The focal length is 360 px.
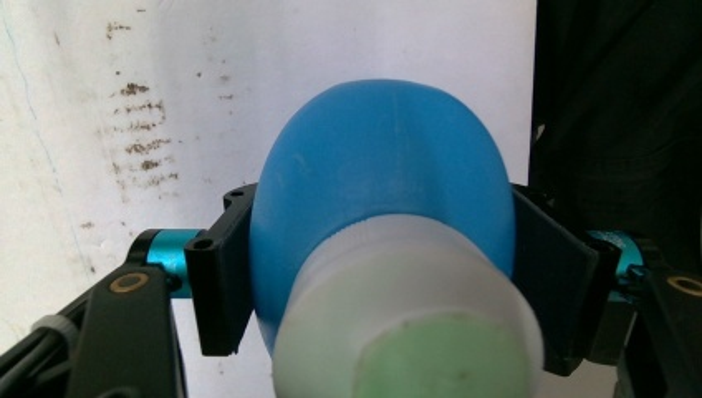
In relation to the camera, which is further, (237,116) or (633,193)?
(633,193)

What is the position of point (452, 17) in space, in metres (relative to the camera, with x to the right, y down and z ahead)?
(0.059, -0.105, 0.206)

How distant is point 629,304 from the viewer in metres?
0.07

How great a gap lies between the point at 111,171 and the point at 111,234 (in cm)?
4.3

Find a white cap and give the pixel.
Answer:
(406, 332)

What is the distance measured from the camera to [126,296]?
0.07 m

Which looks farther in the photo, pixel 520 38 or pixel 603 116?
pixel 603 116

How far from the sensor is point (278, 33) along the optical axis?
206 millimetres

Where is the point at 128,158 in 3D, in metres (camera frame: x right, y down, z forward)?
(-0.139, -0.025, 0.222)

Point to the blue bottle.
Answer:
(381, 166)

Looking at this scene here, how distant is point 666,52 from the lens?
22.4cm

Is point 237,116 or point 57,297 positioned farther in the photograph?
point 57,297

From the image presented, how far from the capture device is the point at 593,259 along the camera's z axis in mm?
71

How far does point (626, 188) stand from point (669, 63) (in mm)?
81

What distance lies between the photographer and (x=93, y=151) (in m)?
0.22

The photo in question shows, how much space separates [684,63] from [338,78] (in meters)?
0.22

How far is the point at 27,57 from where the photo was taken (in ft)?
0.67

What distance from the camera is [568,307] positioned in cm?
7.6
